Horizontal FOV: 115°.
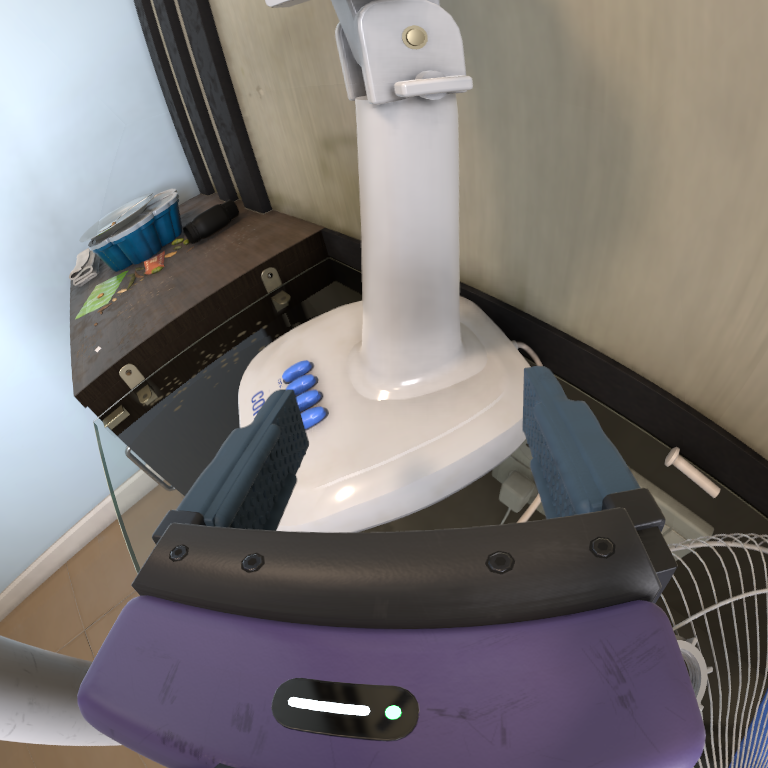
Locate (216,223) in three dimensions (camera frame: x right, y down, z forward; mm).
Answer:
(-286, -274, 573)

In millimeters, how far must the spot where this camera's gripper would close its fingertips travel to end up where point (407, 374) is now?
121

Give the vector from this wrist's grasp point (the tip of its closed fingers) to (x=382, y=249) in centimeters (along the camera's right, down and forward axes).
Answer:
(-1.1, -8.6, 5.4)

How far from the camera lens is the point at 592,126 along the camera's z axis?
0.581ft

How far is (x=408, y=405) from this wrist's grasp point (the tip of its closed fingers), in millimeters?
117

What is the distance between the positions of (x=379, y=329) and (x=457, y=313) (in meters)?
0.056

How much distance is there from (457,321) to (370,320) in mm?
61

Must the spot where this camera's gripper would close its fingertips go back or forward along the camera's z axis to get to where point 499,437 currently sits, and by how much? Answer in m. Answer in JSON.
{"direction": "forward", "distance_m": 0.101}

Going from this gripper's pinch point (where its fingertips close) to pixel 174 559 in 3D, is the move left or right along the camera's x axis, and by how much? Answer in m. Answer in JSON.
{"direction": "left", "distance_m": 0.052}

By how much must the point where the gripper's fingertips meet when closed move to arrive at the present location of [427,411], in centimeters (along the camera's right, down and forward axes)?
(2.0, 0.9, 11.1)

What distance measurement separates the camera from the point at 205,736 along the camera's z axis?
0.102 ft

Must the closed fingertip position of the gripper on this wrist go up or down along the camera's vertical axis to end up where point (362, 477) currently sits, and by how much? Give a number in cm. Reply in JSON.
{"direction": "down", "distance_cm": 5.1}

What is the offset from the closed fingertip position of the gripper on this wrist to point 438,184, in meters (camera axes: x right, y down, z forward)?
(0.018, -0.114, 0.027)

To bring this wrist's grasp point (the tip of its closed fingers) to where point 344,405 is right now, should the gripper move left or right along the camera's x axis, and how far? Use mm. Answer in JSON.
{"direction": "left", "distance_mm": 40}

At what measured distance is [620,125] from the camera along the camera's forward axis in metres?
0.162

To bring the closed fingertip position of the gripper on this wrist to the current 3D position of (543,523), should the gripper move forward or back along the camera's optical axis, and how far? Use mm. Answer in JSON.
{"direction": "back", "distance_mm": 92}

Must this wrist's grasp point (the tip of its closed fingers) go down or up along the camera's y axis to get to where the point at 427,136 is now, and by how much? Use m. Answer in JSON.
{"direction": "up", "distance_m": 0.130}

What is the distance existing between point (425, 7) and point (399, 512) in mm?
296

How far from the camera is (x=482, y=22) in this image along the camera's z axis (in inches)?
6.74

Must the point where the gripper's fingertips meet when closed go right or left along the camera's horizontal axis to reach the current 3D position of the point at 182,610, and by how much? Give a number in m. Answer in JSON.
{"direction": "left", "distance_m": 0.045}
